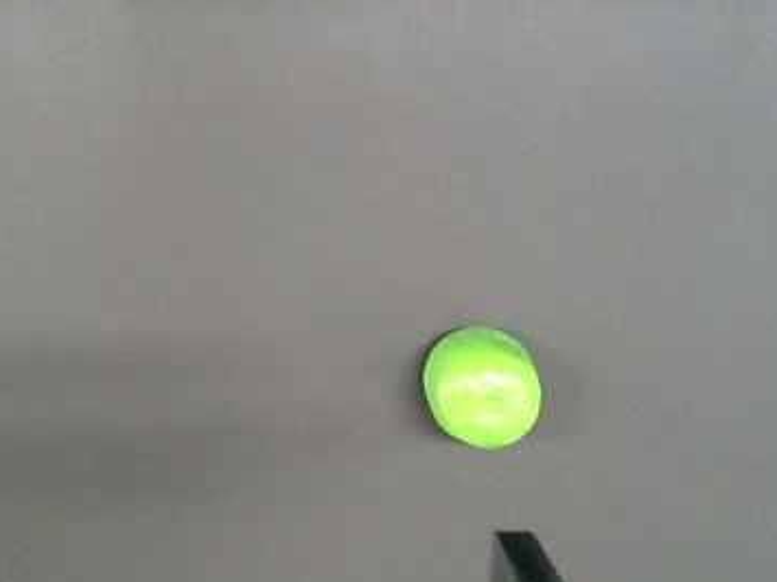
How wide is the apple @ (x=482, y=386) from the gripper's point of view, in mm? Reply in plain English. To fit around the apple @ (x=482, y=386), the fingers should spread 74 mm.
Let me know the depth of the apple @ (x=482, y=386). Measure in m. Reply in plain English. In camera coordinates, the apple @ (x=482, y=386) has a depth of 0.532 m.
